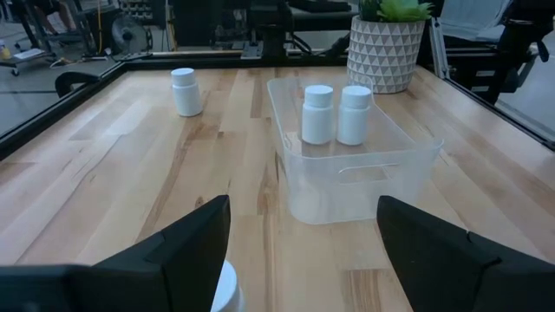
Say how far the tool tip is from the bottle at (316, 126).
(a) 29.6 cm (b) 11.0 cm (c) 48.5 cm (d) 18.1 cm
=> (a)
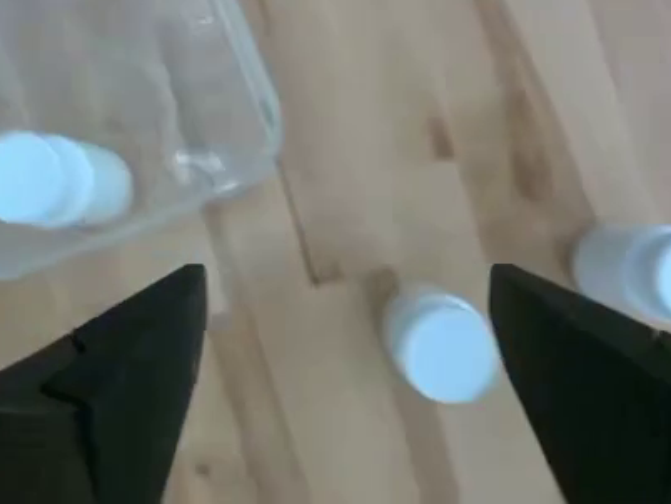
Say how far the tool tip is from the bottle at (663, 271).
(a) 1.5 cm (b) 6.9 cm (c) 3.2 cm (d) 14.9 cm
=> (d)
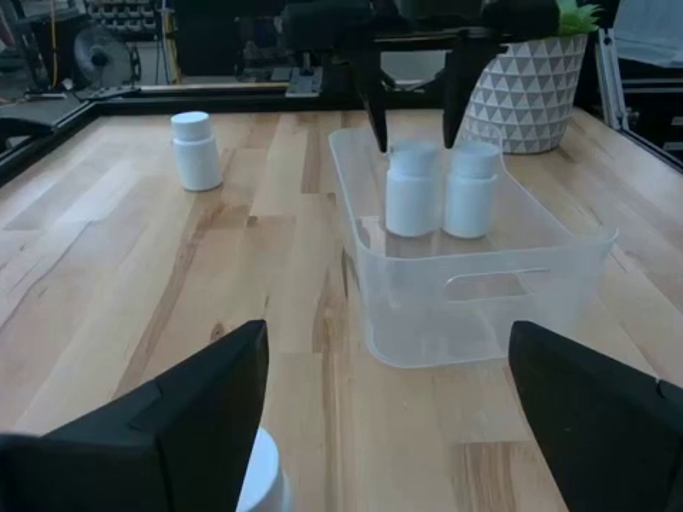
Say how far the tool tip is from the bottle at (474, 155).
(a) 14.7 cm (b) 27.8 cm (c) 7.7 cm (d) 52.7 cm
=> (b)
